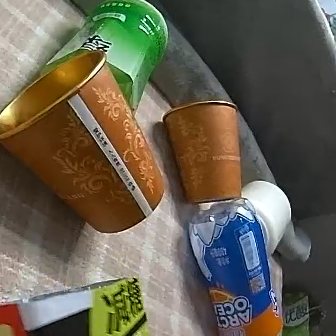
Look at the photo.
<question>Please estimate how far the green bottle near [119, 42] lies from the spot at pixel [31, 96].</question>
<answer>6.4 cm</answer>
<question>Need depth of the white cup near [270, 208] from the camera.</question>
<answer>35.6 cm</answer>
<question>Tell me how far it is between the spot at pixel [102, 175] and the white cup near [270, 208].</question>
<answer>23.0 cm</answer>
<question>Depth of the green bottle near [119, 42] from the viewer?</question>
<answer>21.6 cm</answer>
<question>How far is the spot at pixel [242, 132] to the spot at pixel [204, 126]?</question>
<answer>12.3 cm</answer>
